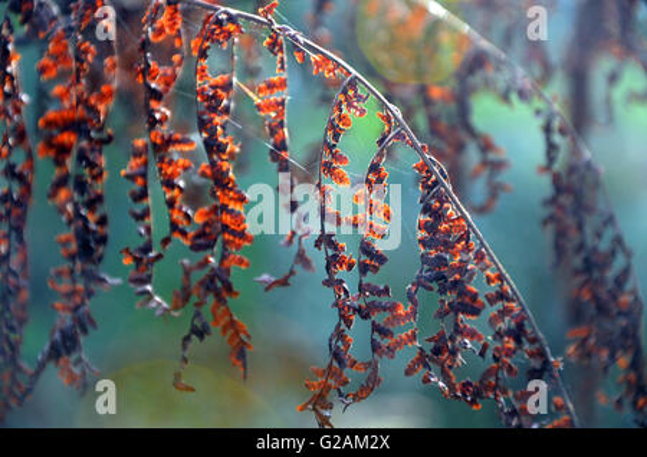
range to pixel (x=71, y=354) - 9.0 inches
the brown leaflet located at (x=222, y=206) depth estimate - 8.6 inches
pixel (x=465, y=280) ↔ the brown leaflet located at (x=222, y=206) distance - 2.5 inches
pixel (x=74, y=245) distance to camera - 8.9 inches
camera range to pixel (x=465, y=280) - 9.1 inches
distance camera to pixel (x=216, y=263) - 8.5 inches
